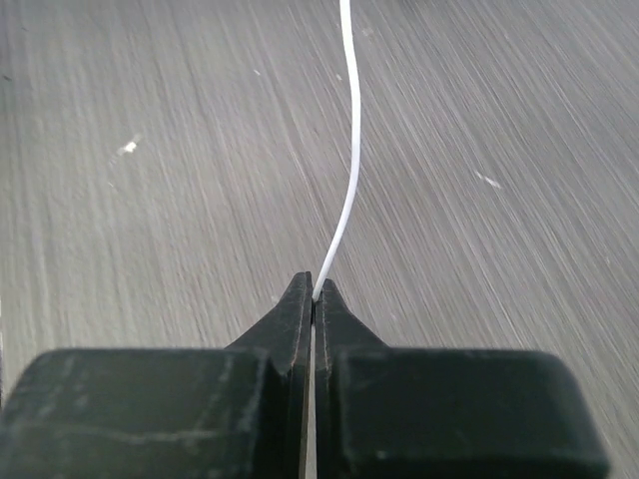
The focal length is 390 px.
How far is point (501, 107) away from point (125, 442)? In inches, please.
approximately 15.8 inches

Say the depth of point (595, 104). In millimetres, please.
approximately 372 millimetres

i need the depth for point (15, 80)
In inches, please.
approximately 12.6 inches

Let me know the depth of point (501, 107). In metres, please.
approximately 0.359 metres

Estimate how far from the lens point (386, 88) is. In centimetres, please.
approximately 35.4 centimetres

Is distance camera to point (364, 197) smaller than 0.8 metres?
yes

